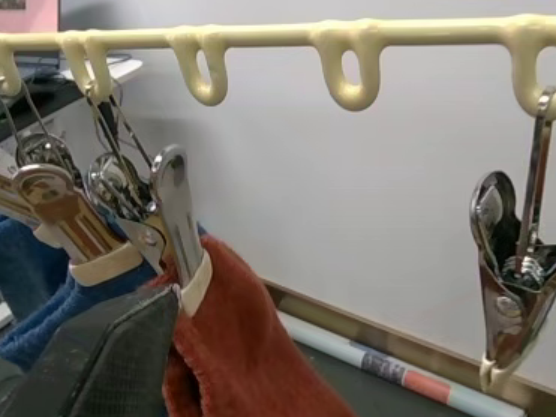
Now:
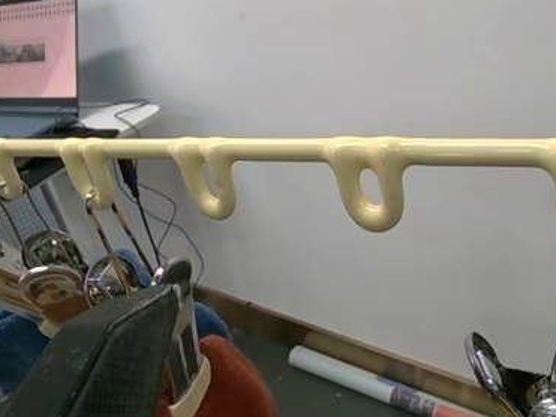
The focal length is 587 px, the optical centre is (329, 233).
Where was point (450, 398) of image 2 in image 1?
[420, 364]
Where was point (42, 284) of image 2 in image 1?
[35, 182]
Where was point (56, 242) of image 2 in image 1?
[50, 145]
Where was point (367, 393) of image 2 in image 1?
[339, 357]
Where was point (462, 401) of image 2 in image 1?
[431, 367]
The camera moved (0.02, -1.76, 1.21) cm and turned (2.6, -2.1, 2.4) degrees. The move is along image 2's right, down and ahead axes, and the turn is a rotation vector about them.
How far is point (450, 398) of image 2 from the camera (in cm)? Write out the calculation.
In image 1: (420, 364)
Lens distortion: small
With the camera's turn undone = (420, 364) rotated by (-2.6, 2.1, -2.4) degrees = (449, 389)
Shift in y = 389 - 398 = -9 px, too small to triangulate
Depth ~ 117.0 cm
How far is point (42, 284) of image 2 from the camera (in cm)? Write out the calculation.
In image 1: (35, 182)
Lens distortion: small
With the camera's turn undone = (35, 182) rotated by (-2.6, 2.1, -2.4) degrees = (61, 221)
Shift in y = 221 - 284 = -63 px
Pixels from centre = 221 - 233 = -12 px
Depth = (focal length * move down - pixels from centre * move ahead) / shift = (587 * (-1.76) - (-12) * 1.21) / (-63) = (-1033.12 - (-14.52)) / (-63) = -1018.6 / (-63) = 16.2 cm
